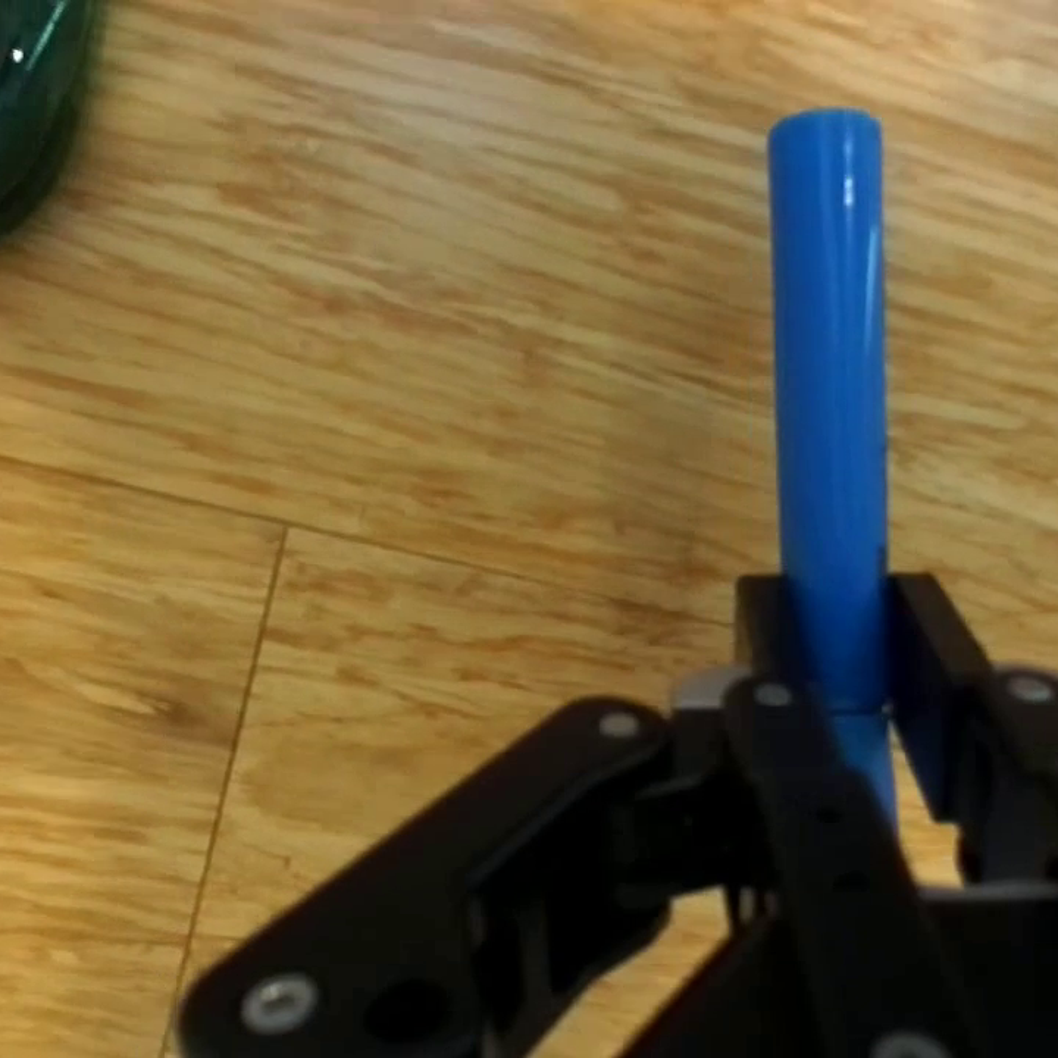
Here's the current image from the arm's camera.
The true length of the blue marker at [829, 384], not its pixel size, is 9.1 cm.
